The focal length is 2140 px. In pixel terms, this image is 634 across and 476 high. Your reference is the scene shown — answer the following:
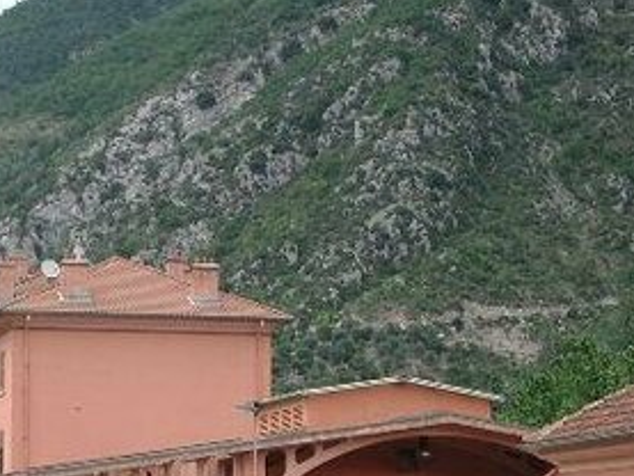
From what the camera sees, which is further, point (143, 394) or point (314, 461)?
point (143, 394)

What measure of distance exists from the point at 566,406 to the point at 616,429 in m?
42.3

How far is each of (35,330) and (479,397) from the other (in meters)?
15.6

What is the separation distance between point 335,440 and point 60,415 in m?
22.5

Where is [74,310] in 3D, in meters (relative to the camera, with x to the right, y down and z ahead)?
(-6.83, 2.03, 60.00)

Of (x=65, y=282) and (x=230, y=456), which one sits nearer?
(x=230, y=456)

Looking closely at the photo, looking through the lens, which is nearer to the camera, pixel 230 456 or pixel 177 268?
pixel 230 456

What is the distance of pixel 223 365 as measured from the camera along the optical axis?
6160 centimetres

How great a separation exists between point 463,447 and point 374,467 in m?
2.20

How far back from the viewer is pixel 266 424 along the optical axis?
50061 mm

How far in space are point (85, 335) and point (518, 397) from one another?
18.8m

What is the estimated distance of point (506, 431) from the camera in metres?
39.9

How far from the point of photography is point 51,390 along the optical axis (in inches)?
2372

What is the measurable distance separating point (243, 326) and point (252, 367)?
127 cm

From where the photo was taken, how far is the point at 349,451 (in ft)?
134

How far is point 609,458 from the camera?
2753 centimetres

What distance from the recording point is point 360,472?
144 feet

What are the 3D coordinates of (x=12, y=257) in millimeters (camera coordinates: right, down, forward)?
(-10581, 671, 74064)

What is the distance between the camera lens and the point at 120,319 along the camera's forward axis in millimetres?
60643

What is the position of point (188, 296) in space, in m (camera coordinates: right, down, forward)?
(-3.71, 1.69, 61.94)

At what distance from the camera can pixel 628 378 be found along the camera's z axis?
69.3 m
